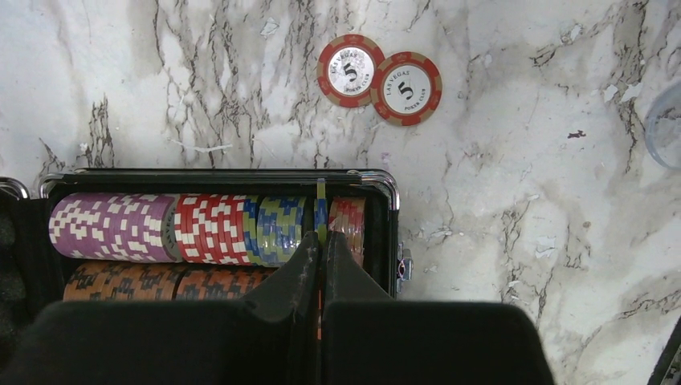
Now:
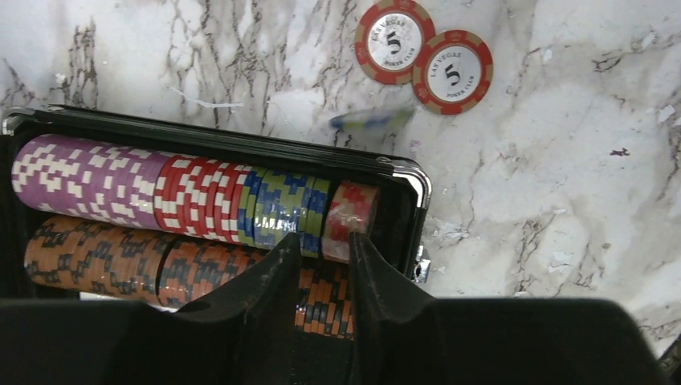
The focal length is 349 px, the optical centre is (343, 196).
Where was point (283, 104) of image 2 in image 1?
[266, 139]
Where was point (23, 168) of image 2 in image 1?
[57, 223]
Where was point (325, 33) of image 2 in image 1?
[292, 74]
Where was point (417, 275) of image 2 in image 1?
[402, 274]
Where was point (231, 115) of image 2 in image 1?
[224, 156]
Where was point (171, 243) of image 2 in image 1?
[182, 272]
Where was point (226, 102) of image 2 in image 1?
[218, 145]
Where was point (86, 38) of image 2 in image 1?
[101, 111]
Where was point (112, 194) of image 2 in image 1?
[127, 234]
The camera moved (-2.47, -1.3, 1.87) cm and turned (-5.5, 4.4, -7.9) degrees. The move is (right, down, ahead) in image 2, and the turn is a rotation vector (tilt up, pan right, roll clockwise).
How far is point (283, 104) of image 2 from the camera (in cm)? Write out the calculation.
Match in image 1: (266, 139)
Lens distortion: small
Without the rotation = (266, 139) rotated by (5.5, -4.4, 7.9) degrees = (247, 90)
Shift in x = 247 - 283 = -36 px
Pixels from centre = 247 - 343 = -96 px
Depth = (focal length * move right - pixels from centre * move ahead) / shift = (349 * (-2.47) - (-96) * 1.87) / (-36) = (-862.03 - (-179.52)) / (-36) = -682.51 / (-36) = 19.0 cm
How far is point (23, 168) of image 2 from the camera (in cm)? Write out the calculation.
Match in image 1: (57, 223)
Lens distortion: small
Without the rotation = (57, 223) rotated by (5.5, -4.4, 7.9) degrees = (10, 146)
Shift in y = 146 - 168 = -22 px
Pixels from centre = 146 - 196 = -50 px
Depth = (focal length * move down - pixels from centre * move ahead) / shift = (349 * (-1.3) - (-50) * 1.87) / (-22) = (-453.7 - (-93.5)) / (-22) = -360.2 / (-22) = 16.4 cm
